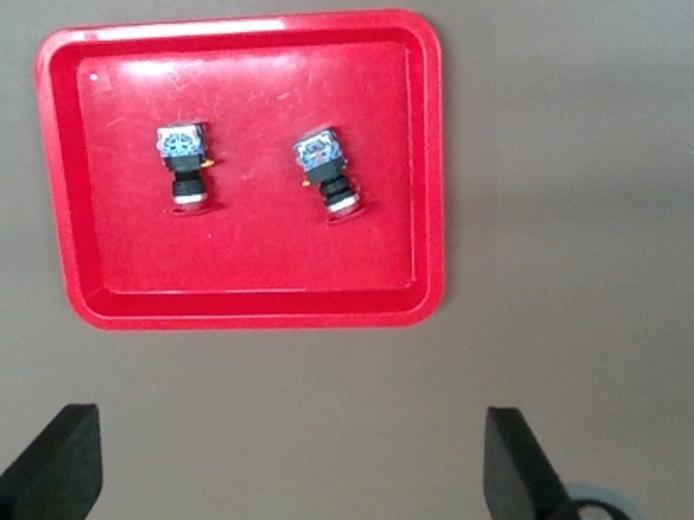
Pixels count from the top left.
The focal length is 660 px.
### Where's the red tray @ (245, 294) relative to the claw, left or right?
left

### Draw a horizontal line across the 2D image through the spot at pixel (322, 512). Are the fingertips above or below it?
above

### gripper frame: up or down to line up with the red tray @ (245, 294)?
down

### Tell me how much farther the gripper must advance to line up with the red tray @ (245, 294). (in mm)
431 millimeters

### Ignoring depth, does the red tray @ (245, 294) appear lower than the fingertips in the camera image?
no

